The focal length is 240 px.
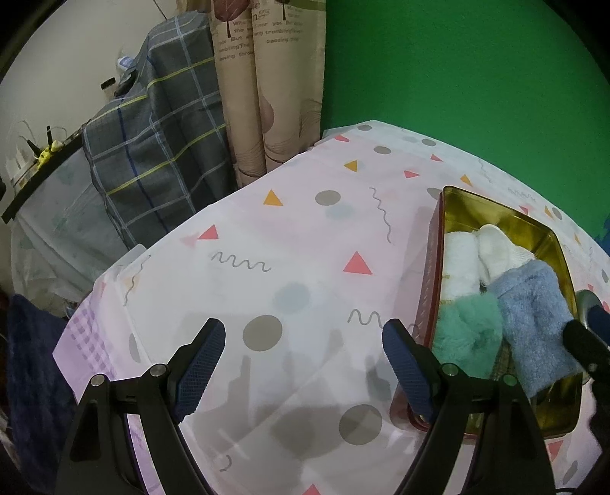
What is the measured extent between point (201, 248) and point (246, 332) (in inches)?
4.69

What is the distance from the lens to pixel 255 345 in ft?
0.58

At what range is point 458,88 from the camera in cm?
29.3

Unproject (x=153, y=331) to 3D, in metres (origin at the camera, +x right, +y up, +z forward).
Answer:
(-0.145, -0.071, 0.185)

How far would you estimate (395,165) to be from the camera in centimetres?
33.1

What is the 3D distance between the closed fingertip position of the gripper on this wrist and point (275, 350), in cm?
6.0

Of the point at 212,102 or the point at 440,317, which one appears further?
the point at 212,102

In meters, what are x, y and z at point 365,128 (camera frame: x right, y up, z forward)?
(0.130, 0.275, 0.432)

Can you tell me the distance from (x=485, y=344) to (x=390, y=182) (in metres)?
0.24

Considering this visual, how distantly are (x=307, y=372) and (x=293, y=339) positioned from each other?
1.17 inches

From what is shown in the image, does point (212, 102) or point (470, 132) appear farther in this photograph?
point (212, 102)

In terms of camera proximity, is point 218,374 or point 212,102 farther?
point 212,102

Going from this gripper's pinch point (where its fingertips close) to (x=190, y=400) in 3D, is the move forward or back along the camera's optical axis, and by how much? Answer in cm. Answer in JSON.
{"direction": "back", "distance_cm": 6.4}

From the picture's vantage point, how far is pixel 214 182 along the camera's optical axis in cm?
65.2

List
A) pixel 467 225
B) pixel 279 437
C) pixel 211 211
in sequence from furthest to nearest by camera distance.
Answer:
pixel 211 211 → pixel 467 225 → pixel 279 437

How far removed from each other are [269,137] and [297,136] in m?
0.07

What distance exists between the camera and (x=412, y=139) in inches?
15.51

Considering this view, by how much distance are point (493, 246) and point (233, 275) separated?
260 mm

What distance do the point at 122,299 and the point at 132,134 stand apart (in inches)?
18.12

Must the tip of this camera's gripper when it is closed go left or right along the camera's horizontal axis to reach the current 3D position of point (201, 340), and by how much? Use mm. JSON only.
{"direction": "left", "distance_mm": 43}

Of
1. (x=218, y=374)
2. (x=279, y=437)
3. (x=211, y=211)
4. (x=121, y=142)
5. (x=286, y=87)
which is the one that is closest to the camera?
(x=279, y=437)

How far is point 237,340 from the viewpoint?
0.589ft

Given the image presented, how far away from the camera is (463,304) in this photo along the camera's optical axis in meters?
0.13

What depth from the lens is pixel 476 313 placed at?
0.13m

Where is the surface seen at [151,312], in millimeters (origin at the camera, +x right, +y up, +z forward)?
(-154, -55, 198)

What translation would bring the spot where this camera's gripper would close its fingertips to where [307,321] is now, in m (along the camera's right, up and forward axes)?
(0.004, -0.017, 0.056)

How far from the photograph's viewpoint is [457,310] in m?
0.13
